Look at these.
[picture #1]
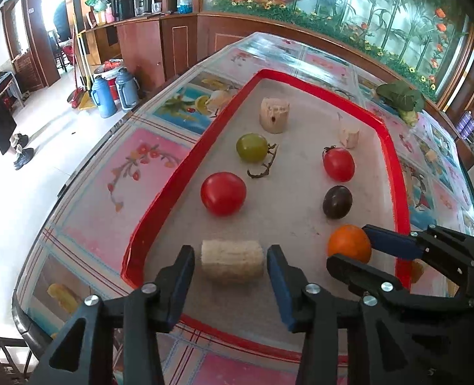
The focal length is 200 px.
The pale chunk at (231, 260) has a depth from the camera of 104 mm.
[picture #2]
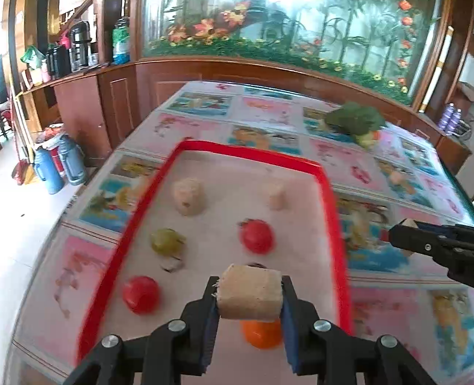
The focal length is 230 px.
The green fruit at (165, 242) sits 188 mm from the camera.
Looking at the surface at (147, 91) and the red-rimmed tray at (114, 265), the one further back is the surface at (147, 91).
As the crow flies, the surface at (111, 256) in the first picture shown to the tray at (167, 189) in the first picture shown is 66 mm.
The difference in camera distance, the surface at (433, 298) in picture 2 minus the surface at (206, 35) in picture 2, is -854 mm.
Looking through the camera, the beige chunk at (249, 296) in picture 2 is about 93 mm away.
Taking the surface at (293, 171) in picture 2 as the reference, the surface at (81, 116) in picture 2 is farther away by 865 mm.
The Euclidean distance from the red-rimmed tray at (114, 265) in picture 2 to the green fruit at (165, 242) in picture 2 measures 51 mm.
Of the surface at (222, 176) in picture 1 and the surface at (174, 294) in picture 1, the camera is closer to the surface at (174, 294) in picture 1.
